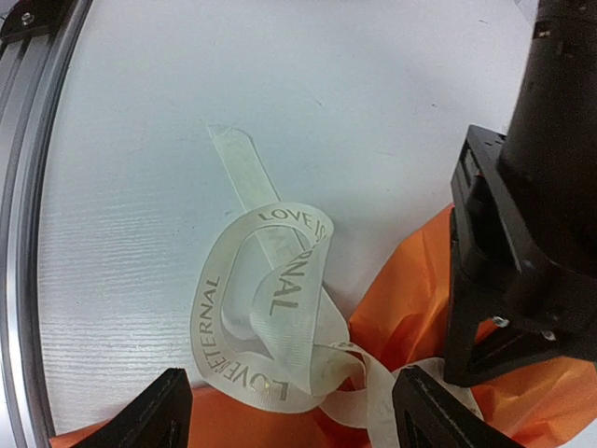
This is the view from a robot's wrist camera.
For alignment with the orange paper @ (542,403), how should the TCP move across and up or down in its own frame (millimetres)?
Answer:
157 millimetres to the right, 76 millimetres down
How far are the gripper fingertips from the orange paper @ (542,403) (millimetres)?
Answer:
175 millimetres
